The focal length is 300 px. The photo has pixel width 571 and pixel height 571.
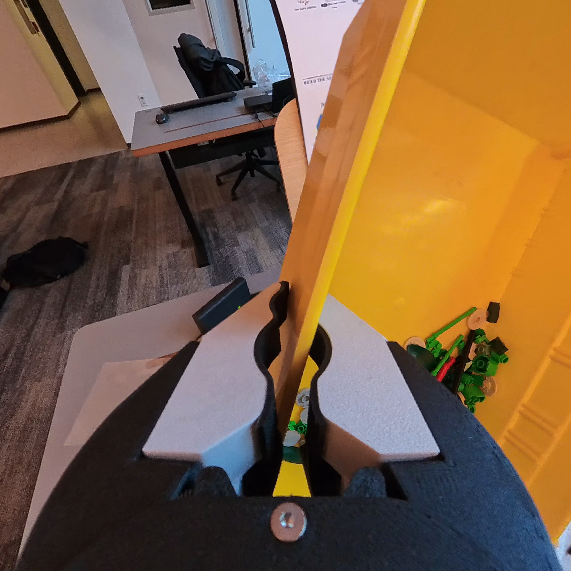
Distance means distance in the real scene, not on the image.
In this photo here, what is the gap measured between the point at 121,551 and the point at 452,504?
56 millimetres

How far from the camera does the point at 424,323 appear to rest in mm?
225

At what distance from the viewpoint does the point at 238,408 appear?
7.2 cm

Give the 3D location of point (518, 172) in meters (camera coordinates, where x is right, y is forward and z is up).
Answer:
(0.160, 0.208, 0.075)

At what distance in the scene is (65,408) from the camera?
0.518 meters

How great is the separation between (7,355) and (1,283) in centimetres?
83.0

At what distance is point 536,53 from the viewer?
15.7cm

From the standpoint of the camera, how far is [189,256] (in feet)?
6.947

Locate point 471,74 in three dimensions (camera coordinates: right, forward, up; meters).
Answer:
(0.102, 0.173, 0.113)

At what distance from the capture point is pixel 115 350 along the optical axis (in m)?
0.603

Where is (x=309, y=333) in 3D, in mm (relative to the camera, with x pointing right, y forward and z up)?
(8, 99, -17)

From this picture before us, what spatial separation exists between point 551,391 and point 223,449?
0.245 m

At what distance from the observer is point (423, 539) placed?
0.043 meters

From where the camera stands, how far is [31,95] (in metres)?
5.459

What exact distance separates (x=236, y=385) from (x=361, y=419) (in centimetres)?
3.3

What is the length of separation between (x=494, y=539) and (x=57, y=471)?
58.8cm

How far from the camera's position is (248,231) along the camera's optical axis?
2.263 meters
